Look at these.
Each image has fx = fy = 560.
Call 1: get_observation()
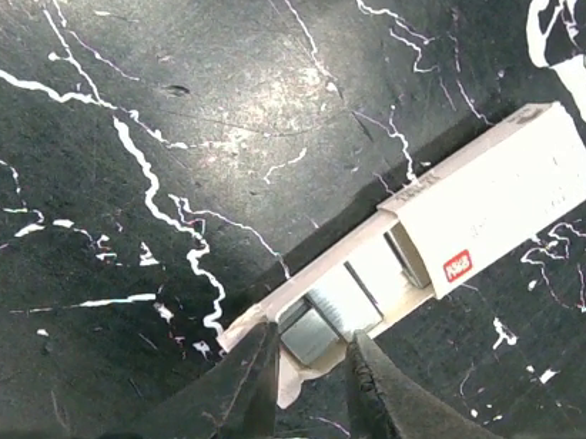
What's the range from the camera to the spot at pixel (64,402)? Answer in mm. 137 mm
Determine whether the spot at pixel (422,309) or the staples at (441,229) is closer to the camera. The staples at (441,229)
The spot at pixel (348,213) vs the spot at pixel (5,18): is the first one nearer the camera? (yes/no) No
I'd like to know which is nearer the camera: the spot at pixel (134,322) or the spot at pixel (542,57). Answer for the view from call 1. The spot at pixel (134,322)
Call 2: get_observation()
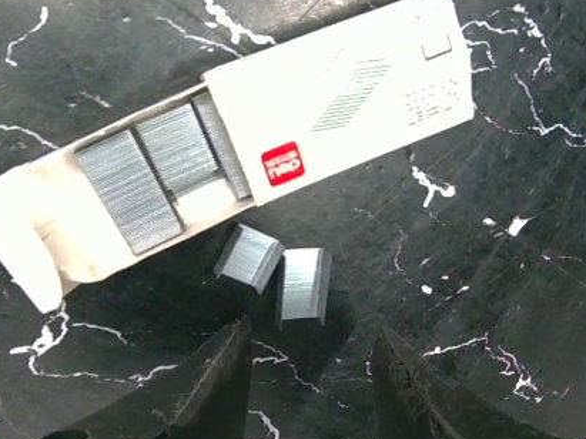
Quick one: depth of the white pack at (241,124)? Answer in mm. 114 mm
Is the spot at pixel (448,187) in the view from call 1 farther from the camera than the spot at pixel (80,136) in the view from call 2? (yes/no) Yes
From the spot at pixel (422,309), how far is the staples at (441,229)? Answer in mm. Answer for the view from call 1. 38 mm
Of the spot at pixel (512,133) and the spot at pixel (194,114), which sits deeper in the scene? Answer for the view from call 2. The spot at pixel (512,133)
